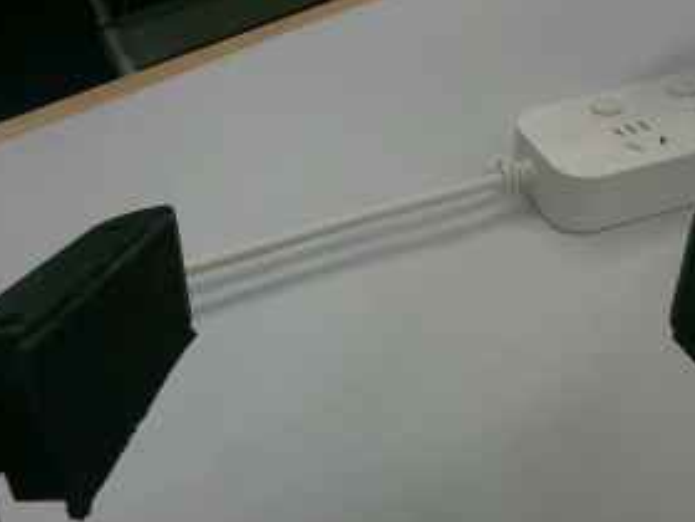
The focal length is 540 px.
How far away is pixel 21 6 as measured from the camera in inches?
68.04

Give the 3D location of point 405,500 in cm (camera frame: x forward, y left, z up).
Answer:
(16.7, -1.8, -7.4)

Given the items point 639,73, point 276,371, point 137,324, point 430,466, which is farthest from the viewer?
point 639,73

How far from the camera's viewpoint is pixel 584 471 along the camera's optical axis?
16.2 centimetres

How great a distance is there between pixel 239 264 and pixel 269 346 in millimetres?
59

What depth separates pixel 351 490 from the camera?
17.3 centimetres

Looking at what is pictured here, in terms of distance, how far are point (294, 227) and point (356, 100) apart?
0.14 m

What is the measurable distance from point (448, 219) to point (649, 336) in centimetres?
10.8

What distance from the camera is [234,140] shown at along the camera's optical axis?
368mm

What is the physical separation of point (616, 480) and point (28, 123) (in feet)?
1.59

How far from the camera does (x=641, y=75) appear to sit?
0.34 meters

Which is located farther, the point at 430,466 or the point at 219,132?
the point at 219,132

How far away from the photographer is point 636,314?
0.20 metres

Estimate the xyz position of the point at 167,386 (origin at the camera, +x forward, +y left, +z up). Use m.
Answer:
(0.221, 0.071, -0.050)

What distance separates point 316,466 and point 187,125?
291 mm

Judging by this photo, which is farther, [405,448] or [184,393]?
[184,393]

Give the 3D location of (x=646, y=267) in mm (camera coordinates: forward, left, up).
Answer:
(217, -127, -3)

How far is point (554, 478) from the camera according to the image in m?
0.16

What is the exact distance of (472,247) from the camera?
0.25 metres

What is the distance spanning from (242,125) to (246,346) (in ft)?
0.66

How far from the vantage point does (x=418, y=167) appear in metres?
0.30

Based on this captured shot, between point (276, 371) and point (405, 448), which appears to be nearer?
point (405, 448)

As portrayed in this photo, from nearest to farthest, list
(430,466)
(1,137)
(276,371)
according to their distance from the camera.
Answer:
(430,466)
(276,371)
(1,137)
